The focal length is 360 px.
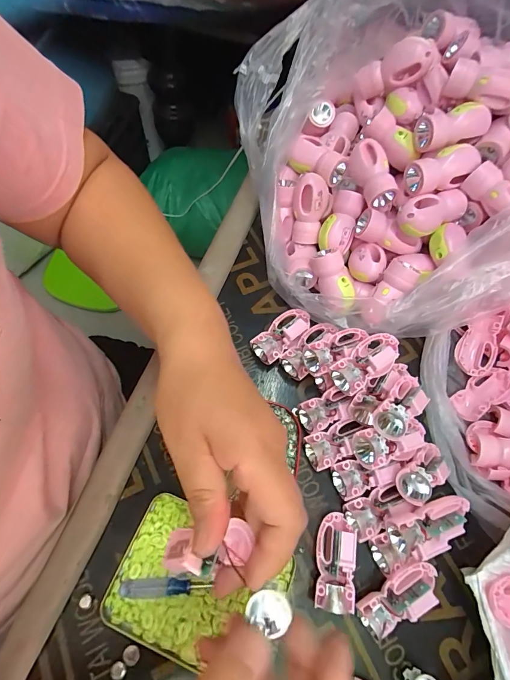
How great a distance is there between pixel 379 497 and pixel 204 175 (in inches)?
34.54

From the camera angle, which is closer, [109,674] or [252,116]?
[109,674]

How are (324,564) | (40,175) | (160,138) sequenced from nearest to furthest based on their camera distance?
(40,175)
(324,564)
(160,138)

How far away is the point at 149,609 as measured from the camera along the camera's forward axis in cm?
26.7

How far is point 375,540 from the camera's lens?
291 mm

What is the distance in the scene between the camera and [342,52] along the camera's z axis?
39.1 centimetres

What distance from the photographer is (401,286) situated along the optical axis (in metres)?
0.333

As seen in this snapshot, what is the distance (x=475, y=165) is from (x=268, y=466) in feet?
1.072

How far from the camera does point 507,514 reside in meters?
0.303

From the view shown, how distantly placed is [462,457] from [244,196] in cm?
34.7

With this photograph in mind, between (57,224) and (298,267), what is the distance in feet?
0.736

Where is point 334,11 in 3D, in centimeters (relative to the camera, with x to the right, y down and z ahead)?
(7.9, -32.7, 35.6)

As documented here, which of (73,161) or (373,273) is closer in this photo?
(73,161)

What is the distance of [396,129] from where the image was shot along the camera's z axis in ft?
1.167

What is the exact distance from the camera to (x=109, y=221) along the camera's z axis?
0.919ft

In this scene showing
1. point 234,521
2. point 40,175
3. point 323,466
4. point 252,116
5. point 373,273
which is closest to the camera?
point 234,521

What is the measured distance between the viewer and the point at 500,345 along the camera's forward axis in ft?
1.168

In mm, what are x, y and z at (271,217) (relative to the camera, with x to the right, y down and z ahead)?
(16, -124, 361)

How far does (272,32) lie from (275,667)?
1.805 feet

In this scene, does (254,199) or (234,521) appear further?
(254,199)

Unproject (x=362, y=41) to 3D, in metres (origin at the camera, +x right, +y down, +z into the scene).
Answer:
(0.119, -0.330, 0.396)

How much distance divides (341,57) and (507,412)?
409 millimetres

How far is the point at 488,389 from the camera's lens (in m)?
0.358
